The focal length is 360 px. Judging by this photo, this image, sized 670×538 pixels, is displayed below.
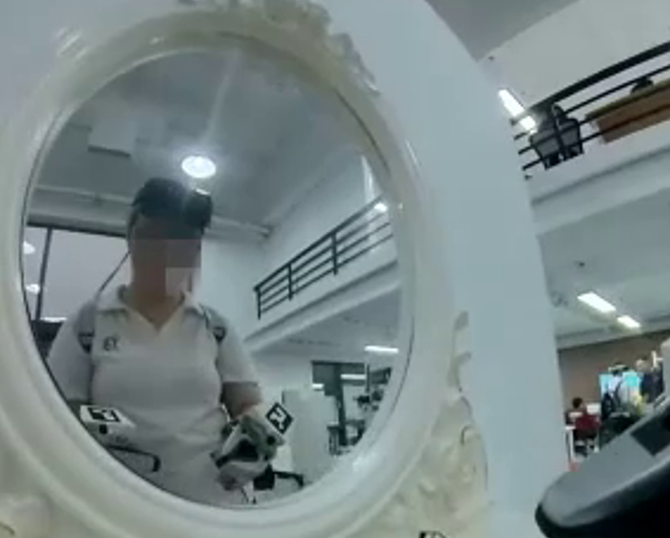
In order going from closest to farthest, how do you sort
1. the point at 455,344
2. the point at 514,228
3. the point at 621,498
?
the point at 621,498, the point at 455,344, the point at 514,228

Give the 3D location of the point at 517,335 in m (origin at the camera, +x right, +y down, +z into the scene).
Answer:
(0.370, 0.121, 0.661)

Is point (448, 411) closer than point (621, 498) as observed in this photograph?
No

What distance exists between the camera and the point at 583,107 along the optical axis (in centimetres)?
298.5

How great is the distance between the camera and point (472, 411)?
0.464m

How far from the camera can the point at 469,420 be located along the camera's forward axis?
1.471 ft

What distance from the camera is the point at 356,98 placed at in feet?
1.767

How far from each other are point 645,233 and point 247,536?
12.098 feet

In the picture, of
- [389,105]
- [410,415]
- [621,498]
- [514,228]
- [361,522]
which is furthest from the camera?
[514,228]

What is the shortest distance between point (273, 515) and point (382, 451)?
0.476 feet

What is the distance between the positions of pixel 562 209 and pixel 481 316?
9.007 ft

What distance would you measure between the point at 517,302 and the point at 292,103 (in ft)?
1.879

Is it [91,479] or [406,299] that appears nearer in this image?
[91,479]

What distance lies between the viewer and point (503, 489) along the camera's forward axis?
46.0cm

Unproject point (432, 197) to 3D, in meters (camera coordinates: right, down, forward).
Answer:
(0.144, -0.112, 0.546)

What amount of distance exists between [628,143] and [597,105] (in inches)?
38.89

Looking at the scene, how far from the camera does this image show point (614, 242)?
9.317ft

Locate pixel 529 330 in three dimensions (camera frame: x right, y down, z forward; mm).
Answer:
(432, 120, 720)

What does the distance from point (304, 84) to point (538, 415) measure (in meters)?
0.755

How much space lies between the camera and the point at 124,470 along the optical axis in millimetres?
221

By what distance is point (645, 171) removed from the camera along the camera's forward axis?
2.133 m

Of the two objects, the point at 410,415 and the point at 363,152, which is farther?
the point at 363,152

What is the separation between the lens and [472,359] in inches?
19.99
